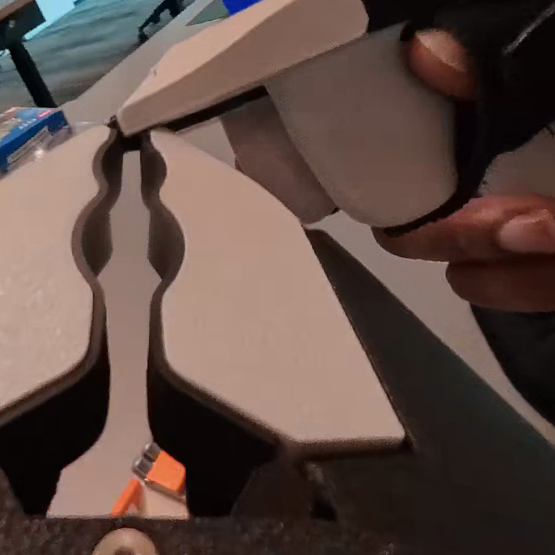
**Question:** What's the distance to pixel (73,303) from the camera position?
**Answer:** ~3.0 in

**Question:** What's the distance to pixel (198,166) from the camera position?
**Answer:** ~4.3 in

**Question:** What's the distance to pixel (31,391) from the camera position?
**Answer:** ~2.6 in

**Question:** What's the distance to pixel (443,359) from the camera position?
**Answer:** ~3.3 in

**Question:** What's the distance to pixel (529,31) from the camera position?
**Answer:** ~4.7 in

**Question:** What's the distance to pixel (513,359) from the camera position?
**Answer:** ~10.7 in

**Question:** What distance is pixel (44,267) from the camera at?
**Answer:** ~3.2 in

